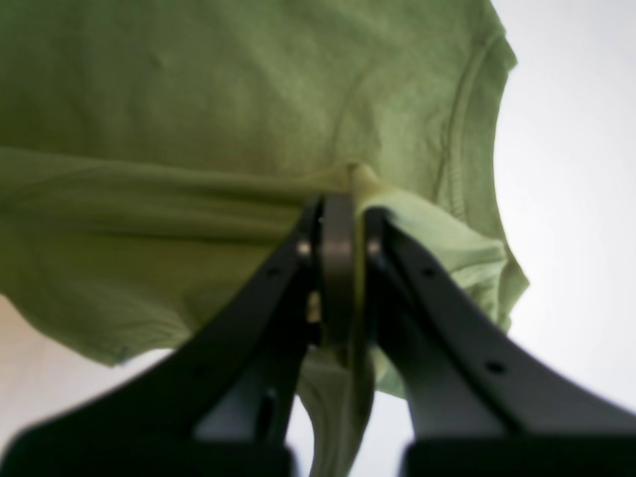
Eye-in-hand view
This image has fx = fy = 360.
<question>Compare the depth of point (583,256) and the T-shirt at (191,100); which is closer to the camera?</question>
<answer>point (583,256)</answer>
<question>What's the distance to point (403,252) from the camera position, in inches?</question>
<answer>Somewhere near 3.5 inches.</answer>
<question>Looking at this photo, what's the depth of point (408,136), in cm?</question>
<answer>21.7 centimeters, roughly.</answer>
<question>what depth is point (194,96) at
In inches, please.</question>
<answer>Roughly 9.2 inches.</answer>
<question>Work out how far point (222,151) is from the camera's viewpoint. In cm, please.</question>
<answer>Maybe 22.5 centimeters.</answer>
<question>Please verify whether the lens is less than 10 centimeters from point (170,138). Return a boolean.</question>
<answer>False</answer>
